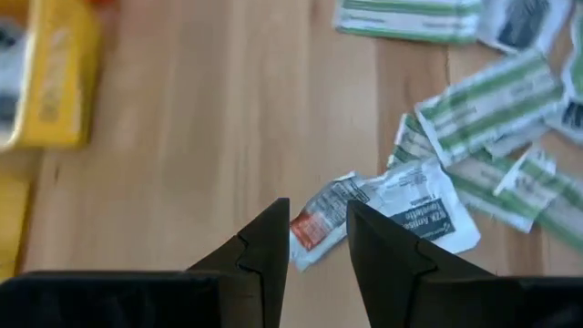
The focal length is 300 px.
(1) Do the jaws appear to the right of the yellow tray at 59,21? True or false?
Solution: true
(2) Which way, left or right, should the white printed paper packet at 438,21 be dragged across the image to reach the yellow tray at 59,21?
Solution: left
